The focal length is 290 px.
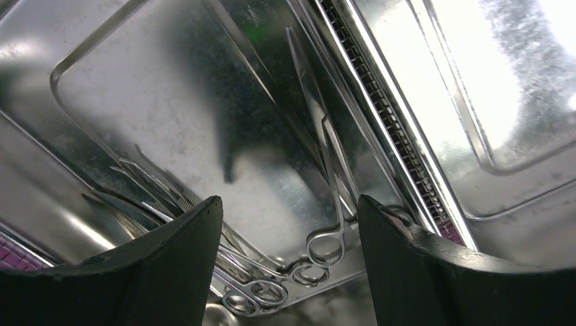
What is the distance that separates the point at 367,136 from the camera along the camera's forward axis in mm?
150

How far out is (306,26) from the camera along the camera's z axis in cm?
12.5

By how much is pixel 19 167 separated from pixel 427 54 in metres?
0.202

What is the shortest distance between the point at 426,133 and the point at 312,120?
5.7 cm

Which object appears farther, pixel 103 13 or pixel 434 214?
pixel 434 214

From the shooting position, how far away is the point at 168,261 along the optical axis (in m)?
0.083

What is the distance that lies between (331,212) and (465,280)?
0.391ft

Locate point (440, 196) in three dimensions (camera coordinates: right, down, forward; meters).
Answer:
(0.079, 0.018, 0.157)

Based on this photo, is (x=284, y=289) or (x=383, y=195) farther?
(x=284, y=289)

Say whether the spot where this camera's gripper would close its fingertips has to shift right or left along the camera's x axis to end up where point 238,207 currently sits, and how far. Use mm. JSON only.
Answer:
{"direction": "left", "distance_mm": 30}

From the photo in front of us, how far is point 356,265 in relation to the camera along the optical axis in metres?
0.195

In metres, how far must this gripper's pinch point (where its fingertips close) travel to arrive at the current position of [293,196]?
0.020

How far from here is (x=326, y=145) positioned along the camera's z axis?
0.151 meters

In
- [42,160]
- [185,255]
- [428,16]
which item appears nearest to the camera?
[185,255]

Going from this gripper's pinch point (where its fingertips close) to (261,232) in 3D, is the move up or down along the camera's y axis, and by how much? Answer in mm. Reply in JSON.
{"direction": "down", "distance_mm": 24}

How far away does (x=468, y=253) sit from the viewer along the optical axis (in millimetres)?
76

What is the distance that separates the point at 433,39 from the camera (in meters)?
0.126

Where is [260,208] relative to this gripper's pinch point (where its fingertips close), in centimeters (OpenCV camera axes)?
(-1.7, 0.8, 2.4)

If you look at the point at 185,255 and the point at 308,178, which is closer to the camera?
the point at 185,255

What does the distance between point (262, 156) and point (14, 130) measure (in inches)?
4.88

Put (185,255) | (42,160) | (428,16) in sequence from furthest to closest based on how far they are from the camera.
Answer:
(42,160) > (428,16) > (185,255)

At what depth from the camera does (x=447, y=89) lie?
0.447 feet

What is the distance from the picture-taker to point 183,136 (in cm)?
15.2

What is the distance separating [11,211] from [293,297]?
0.168 metres

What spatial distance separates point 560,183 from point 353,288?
14.0 cm

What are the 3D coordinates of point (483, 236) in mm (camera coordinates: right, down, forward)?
(113, 43, 173)

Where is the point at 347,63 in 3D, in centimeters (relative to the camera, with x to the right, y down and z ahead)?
(2.4, -4.3, 12.6)
